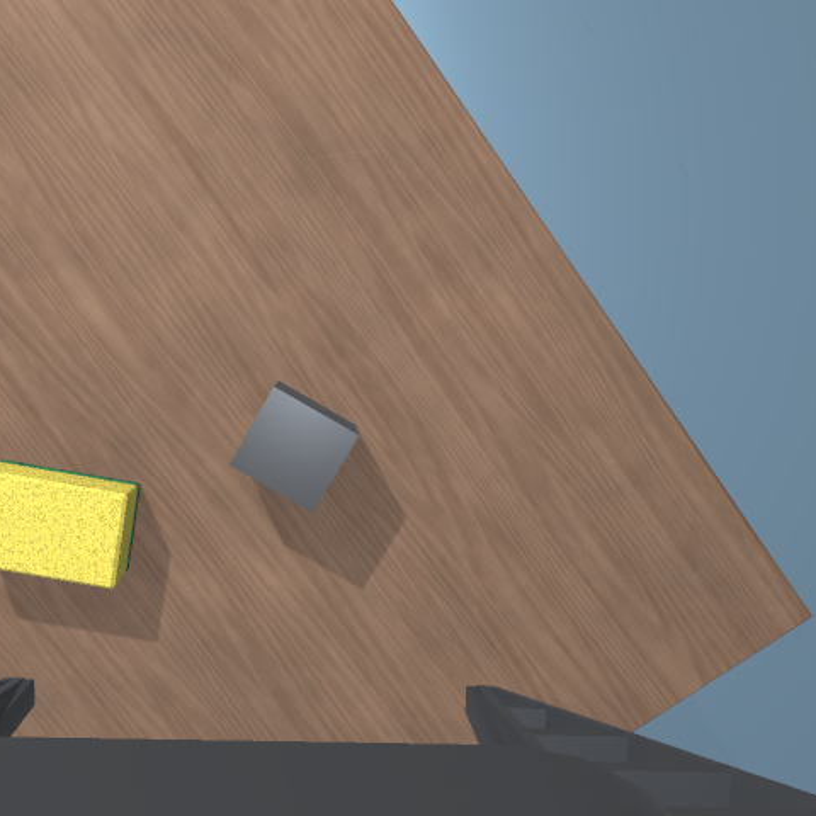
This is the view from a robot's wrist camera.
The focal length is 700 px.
Tell me if the tool tip is pointed at the block at (294, 446) with no more than 2.2 cm of miss. Yes
Work out how much the end effector should move sideways and vertically to point at the point at (223, 254). Left 3.8 cm and up 11.7 cm
How much must you move, and which ways, to put your fingers on the point at (124, 228)? Left 9.5 cm, up 13.2 cm and forward 28.1 cm
